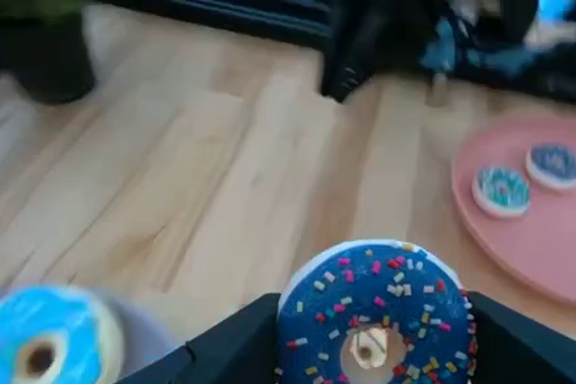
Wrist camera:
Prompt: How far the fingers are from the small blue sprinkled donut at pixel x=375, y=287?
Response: approx. 0.020 metres

